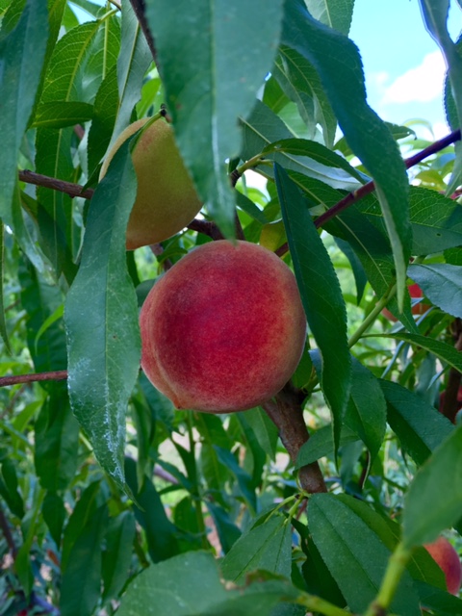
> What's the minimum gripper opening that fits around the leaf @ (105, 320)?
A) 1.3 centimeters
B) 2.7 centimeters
B
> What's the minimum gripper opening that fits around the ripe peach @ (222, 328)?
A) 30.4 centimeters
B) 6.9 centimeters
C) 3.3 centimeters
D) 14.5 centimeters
B
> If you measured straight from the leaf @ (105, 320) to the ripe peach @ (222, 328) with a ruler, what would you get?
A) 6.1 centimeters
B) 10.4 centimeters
A
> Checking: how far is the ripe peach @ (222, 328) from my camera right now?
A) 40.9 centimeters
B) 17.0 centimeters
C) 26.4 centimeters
A
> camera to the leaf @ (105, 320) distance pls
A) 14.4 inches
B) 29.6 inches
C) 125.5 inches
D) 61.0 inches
A
